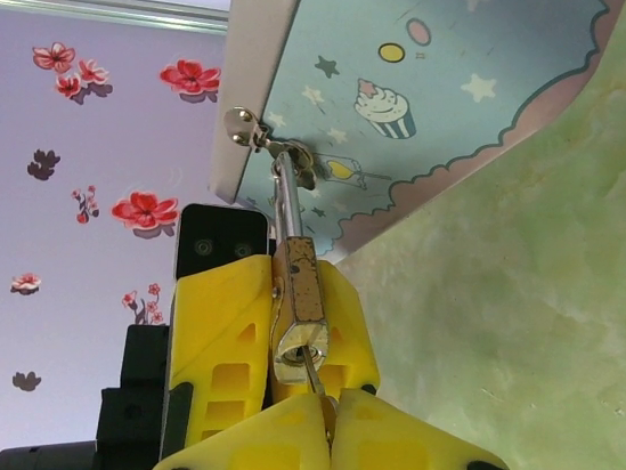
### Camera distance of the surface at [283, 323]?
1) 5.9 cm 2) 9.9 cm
2) 9.9 cm

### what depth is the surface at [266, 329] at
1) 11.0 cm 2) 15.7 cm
1) 11.0 cm

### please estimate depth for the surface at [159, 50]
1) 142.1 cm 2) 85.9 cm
2) 85.9 cm

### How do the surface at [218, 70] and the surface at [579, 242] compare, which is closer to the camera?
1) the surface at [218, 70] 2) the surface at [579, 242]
2) the surface at [579, 242]

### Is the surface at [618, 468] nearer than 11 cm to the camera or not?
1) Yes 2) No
2) No

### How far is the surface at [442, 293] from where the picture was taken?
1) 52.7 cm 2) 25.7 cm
2) 25.7 cm

